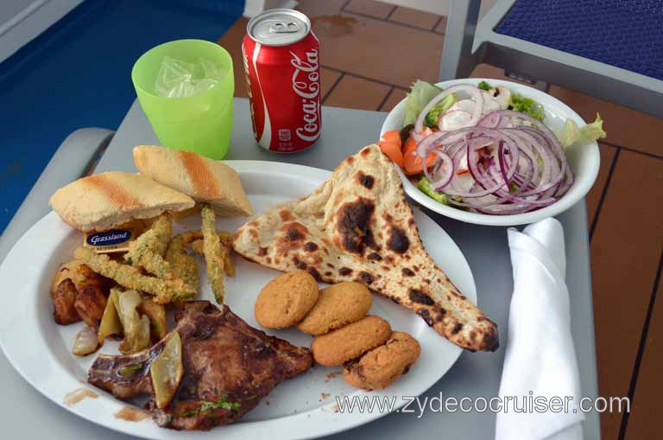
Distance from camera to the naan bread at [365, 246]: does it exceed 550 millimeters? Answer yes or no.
Yes.
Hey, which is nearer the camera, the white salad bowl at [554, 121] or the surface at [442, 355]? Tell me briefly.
The closer one is the surface at [442, 355].
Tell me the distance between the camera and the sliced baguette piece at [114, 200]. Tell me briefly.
The depth is 744 millimeters.
